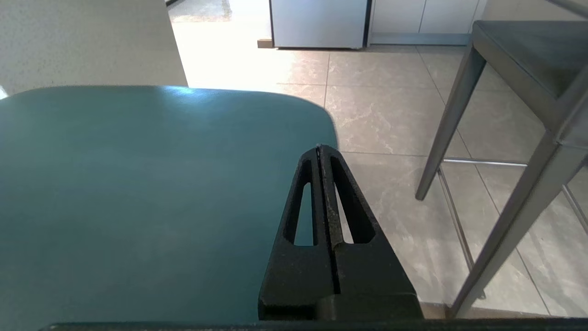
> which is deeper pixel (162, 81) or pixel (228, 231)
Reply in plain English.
Pixel (162, 81), it's more distant.
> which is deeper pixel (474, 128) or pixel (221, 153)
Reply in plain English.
Pixel (474, 128), it's more distant.
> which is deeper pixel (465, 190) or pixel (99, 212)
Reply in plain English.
Pixel (465, 190), it's more distant.
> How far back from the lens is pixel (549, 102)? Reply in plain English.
Close to 0.429 metres.
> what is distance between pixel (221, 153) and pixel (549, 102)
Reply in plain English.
roughly 0.482 metres
